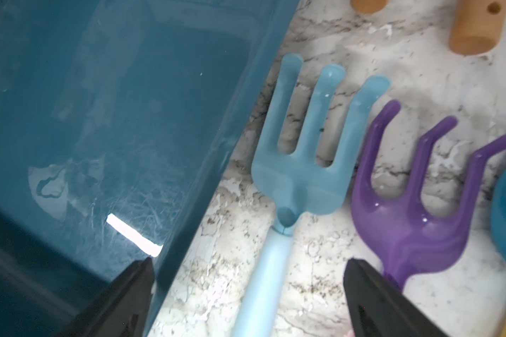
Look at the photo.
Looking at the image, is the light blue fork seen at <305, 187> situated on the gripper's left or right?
right
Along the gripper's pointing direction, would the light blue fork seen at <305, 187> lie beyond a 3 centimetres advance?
yes
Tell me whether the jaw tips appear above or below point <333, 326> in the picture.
above
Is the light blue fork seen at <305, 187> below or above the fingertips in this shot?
above
